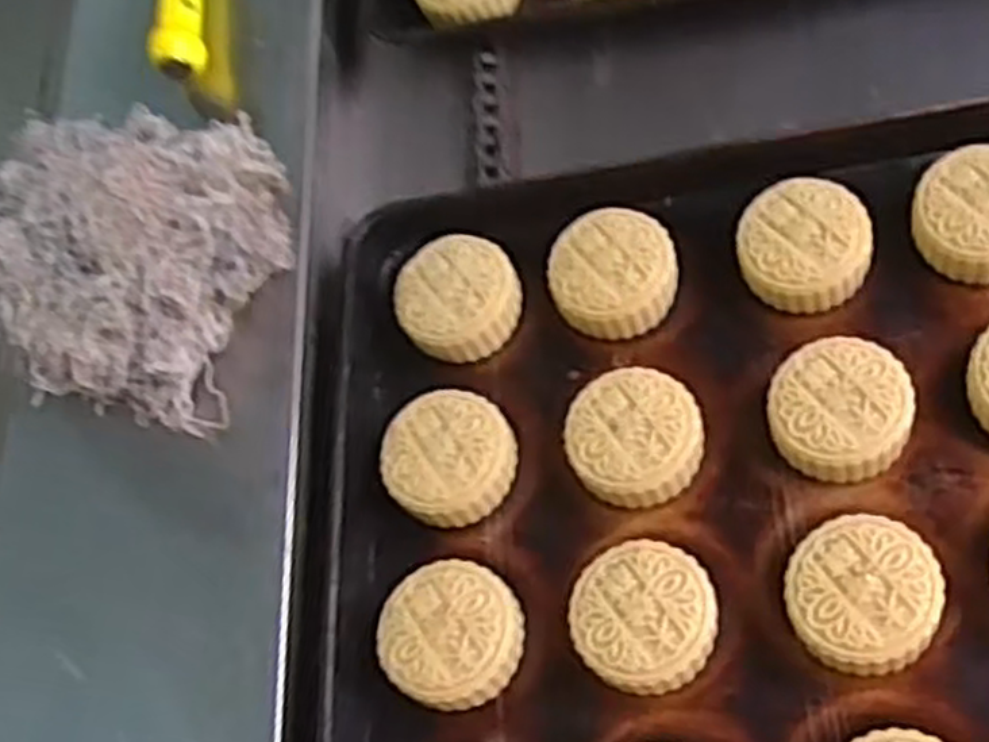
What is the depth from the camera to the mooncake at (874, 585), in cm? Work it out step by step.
Opposite edges: (782, 594), (947, 594)
Actual size parallel to the image plane ≈ 7.4 cm
Apparent size = 947 − 782 = 165 px
Focal length ≈ 1090 px
Depth = focal length × actual size / apparent size = 1090 × 7.4 / 165 = 48.9 cm
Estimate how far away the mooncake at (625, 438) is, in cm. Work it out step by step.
Opposite edges: (562, 434), (705, 434)
Actual size parallel to the image plane ≈ 7.2 cm
Apparent size = 705 − 562 = 143 px
Depth = focal length × actual size / apparent size = 1090 × 7.2 / 143 = 54.9 cm
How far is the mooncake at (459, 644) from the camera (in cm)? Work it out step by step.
Opposite edges: (450, 558), (450, 711)
Actual size parallel to the image plane ≈ 7.3 cm
Apparent size = 711 − 558 = 153 px
Depth = focal length × actual size / apparent size = 1090 × 7.3 / 153 = 52.0 cm
